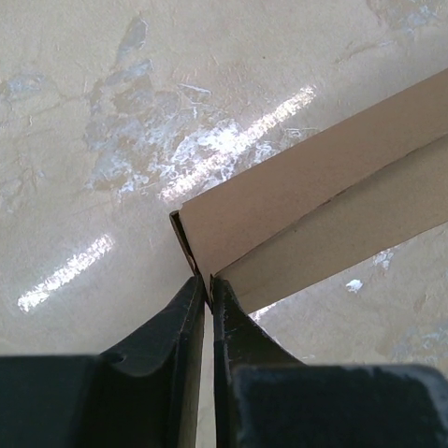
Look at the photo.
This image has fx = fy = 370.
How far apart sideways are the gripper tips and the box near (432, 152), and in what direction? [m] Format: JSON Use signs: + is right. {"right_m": 0.089}
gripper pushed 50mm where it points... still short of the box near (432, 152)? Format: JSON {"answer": false}
